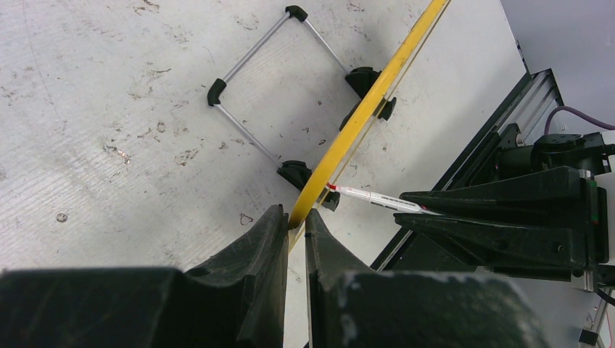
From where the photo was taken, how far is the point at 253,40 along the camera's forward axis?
317 mm

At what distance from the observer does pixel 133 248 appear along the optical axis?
0.251m

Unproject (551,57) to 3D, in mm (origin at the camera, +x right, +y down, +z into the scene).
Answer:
(512, -251, 645)

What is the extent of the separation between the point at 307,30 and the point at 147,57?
0.174 meters

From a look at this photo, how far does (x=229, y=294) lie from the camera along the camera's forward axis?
0.045 meters

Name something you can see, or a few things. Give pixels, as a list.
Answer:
- wire stand (249, 51)

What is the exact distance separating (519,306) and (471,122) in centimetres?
55.1

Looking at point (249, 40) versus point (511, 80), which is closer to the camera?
point (249, 40)

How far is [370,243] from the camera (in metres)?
0.383

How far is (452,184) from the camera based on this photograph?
47.3cm

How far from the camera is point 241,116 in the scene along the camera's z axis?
305 mm

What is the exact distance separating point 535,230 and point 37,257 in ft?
1.133

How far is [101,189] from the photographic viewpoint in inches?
9.53

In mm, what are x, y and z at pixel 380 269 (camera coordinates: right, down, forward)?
(93, 114, 391)

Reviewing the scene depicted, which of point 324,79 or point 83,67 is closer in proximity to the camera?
point 83,67

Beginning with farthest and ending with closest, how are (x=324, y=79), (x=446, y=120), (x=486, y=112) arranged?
(x=486, y=112), (x=446, y=120), (x=324, y=79)

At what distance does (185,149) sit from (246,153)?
57mm

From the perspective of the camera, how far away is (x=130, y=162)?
0.253 metres
